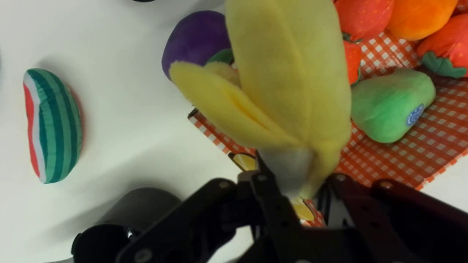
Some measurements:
- With the banana plushy as the destination, does the watermelon plush at [52, 111] travel closer to the camera or farther from the camera?
A: closer B: farther
- A
- To place the green plush at [392, 97] at the banana plushy, which direction across the image would it travel, left or right?
A: left B: right
- A
- With an aperture of 1.2 inches, is the gripper too narrow for the green plush at [392, 97]?
A: No B: Yes
- B
- Seen from the camera, does the banana plushy appear farther or closer than the green plush at [392, 97]?
A: closer B: farther
- A
